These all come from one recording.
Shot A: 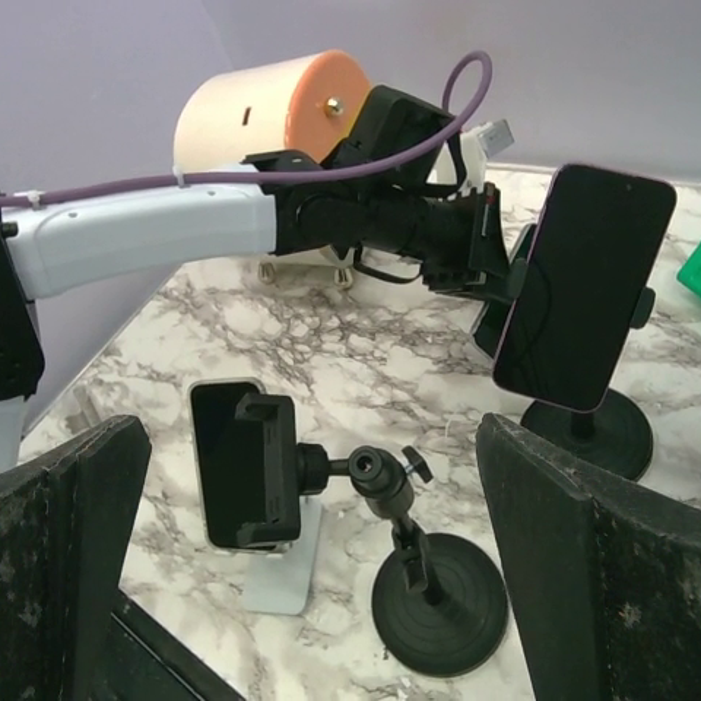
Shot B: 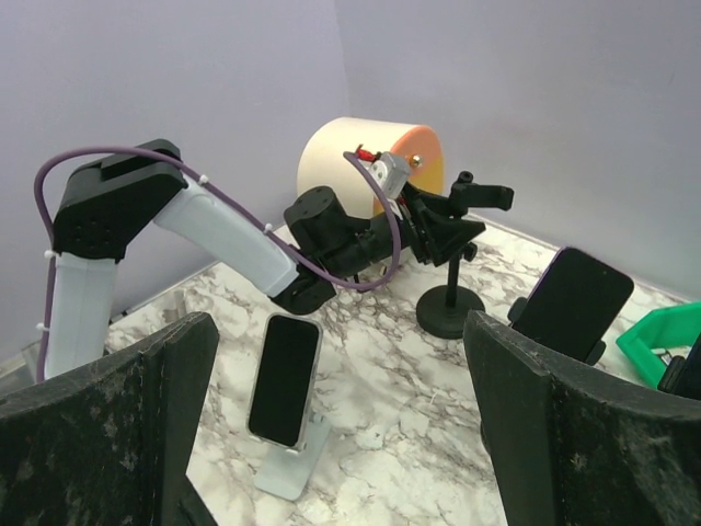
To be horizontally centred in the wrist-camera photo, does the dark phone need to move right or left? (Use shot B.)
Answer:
left
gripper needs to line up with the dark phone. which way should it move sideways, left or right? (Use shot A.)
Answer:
left
